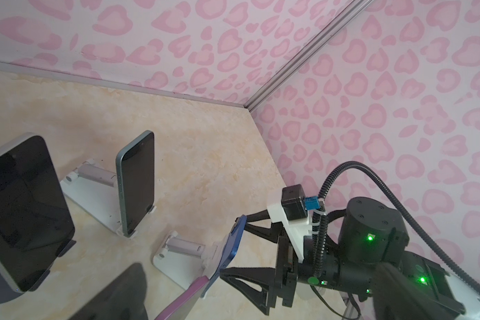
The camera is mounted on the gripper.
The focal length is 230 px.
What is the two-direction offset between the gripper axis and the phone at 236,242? left: 3.2 centimetres, down: 16.9 centimetres
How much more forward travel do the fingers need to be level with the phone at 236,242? 16.5 centimetres
